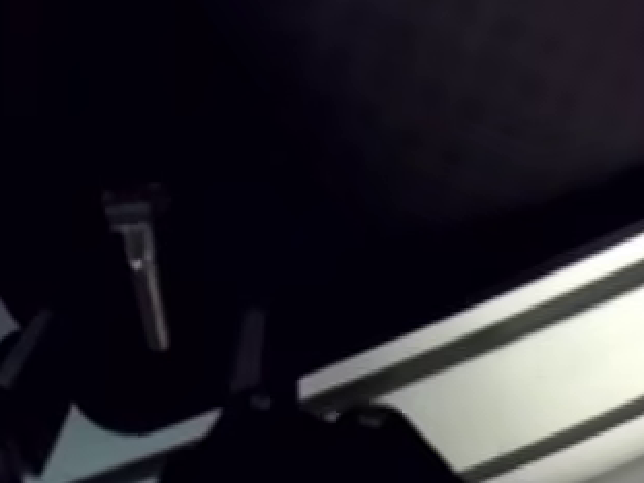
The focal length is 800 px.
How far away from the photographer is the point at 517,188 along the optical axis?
20.0 cm

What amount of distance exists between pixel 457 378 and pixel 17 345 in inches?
5.15

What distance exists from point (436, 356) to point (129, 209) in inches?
3.96

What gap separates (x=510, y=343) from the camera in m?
0.227

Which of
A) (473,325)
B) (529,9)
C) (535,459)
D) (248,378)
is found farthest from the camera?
(535,459)

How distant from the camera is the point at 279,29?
0.590 feet

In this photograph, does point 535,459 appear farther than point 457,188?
Yes

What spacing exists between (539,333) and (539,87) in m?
0.075

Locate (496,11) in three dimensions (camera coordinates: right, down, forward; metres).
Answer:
(0.042, -0.055, 0.180)

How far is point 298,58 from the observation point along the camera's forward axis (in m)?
0.183

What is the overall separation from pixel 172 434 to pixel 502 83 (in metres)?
0.141

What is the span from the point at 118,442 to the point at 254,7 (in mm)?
138

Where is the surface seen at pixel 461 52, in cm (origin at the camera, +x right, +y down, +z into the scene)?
(3.3, -4.5, 18.4)

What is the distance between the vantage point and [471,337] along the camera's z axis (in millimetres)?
227

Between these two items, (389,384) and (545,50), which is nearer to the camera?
(545,50)

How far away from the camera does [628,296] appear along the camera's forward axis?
8.74 inches

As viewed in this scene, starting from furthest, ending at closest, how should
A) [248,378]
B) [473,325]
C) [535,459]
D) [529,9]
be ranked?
[535,459], [473,325], [529,9], [248,378]

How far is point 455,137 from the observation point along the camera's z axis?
193 millimetres

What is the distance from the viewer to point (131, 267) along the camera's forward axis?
19.6 centimetres

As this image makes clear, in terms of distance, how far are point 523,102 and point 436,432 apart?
107mm

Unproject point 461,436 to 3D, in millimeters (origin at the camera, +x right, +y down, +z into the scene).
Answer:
(44, 61, 240)

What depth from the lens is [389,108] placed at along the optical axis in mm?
190
